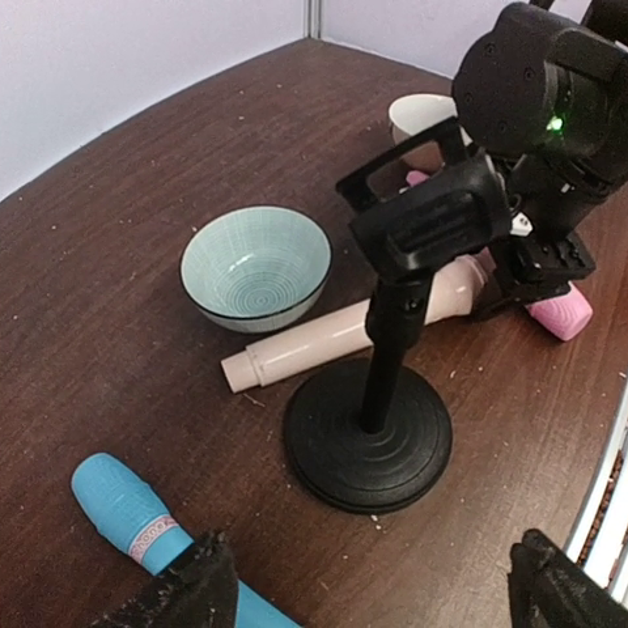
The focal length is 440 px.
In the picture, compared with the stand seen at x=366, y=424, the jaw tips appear lower.
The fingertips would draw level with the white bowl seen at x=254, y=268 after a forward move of 26.7 centimetres.
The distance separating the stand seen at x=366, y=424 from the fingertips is 17.7 centimetres.
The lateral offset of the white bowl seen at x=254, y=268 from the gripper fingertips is 9.5 centimetres to the left.
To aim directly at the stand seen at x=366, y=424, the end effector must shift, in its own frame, down.
